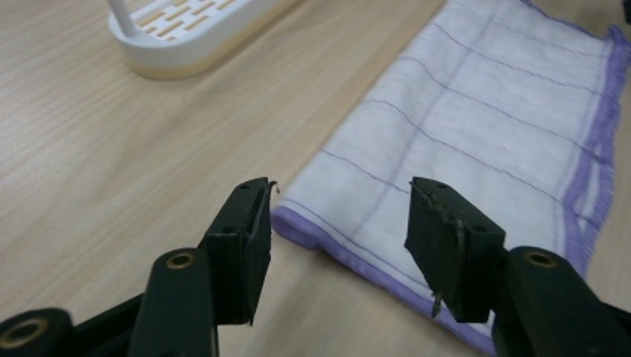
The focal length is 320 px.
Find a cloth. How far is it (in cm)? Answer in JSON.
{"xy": [487, 115], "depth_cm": 20.4}
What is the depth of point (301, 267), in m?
0.147
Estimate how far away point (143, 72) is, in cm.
20.4
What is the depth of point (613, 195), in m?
0.177
